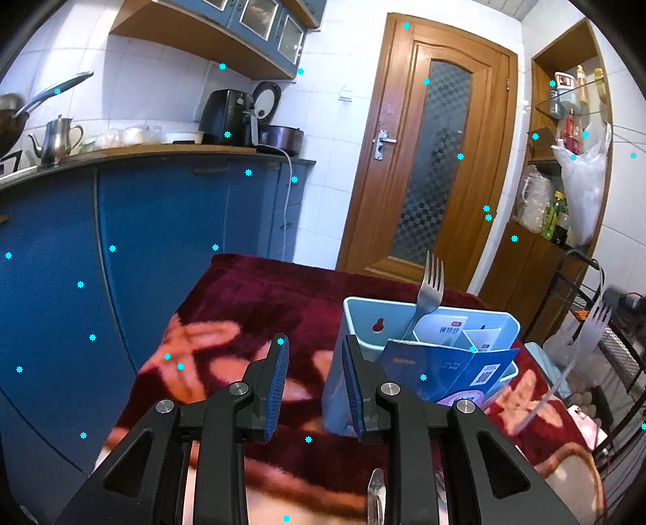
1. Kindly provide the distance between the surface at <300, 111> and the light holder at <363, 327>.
~150.2 centimeters.
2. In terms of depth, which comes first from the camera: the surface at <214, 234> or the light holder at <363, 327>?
The light holder at <363, 327>.
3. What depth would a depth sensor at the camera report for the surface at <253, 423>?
~6.4 centimeters.
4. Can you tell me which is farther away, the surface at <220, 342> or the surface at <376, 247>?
The surface at <376, 247>.
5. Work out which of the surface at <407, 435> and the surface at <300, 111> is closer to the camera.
The surface at <407, 435>.
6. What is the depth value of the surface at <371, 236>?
~143.9 centimeters.
